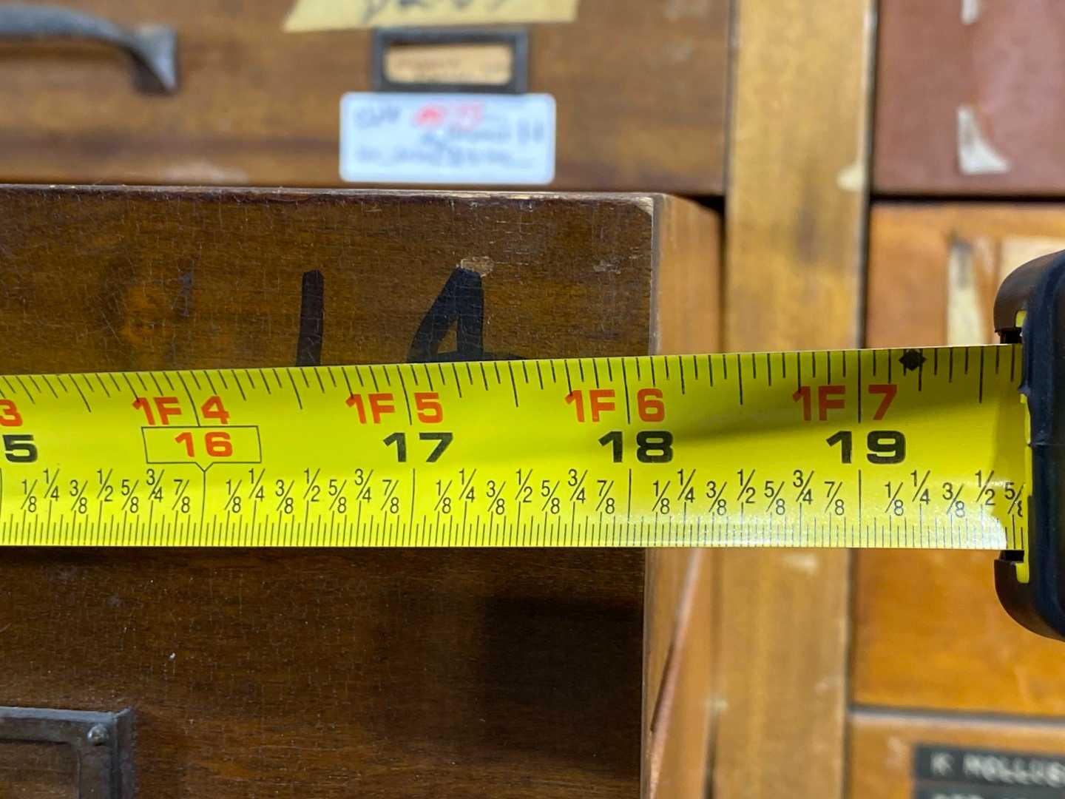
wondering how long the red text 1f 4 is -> 0.5 inches end to end.
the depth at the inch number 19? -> Roughly 5.3 inches from the viewpoint.
